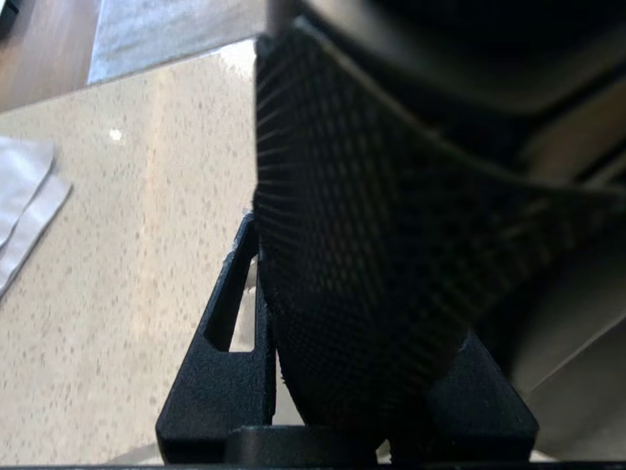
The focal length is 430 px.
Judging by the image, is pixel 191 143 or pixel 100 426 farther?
pixel 191 143

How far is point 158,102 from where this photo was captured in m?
0.319

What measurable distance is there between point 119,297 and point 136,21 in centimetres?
208.5

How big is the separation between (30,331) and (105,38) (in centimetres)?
208.4

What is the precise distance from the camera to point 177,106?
0.312 meters

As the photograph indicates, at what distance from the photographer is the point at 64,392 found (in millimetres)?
237

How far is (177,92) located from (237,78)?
4.9cm

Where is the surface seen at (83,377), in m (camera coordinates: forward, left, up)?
(0.238, 0.138, -0.085)

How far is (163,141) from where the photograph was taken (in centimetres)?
30.0

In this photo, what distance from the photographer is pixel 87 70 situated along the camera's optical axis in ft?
6.001

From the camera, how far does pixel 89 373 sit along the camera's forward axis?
23.8 cm

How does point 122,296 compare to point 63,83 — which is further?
point 63,83

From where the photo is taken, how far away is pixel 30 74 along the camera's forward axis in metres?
1.921

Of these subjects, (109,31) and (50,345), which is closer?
(50,345)

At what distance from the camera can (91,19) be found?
199.9 centimetres

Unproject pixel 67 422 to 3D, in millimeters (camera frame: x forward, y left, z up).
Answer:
(228, 143, -109)

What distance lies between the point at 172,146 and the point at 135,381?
6.37 inches
